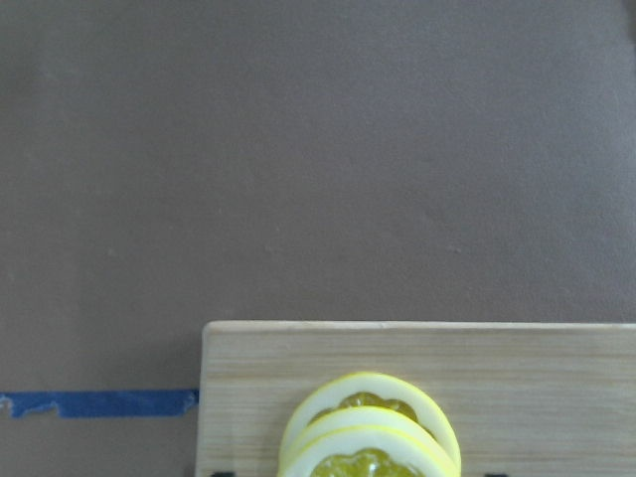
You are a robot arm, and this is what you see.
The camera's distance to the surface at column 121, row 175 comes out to 19.7 cm.
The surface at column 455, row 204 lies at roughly 18.9 cm from the camera.
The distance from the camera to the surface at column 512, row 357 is 15.9 cm.
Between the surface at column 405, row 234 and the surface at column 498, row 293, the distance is 4.3 cm.
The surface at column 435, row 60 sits 20.0 cm from the camera.
